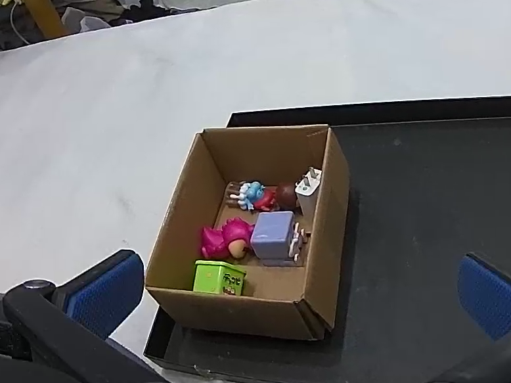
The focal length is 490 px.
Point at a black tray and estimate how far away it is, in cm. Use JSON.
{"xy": [448, 190], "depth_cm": 50.3}
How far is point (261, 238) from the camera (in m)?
0.464
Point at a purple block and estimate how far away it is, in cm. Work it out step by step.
Pixel: (273, 233)
Opposite edges: (273, 211), (273, 260)
Size in pixels = 260 − 211 = 49 px
Real size ≈ 4.8 cm
Depth = focal length × real size ÷ size in pixels = 490 × 4.8 ÷ 49 = 48.0 cm
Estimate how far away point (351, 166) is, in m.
0.563
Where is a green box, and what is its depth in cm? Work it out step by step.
Pixel: (219, 276)
Opposite edges: (194, 276), (244, 280)
Size in pixels = √((244 − 194)² + (280 − 276)²) = 50 px
Real size ≈ 4.8 cm
Depth = focal length × real size ÷ size in pixels = 490 × 4.8 ÷ 50 = 47.0 cm
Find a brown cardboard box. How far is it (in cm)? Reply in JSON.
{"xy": [324, 229], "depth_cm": 42.6}
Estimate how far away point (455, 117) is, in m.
0.563
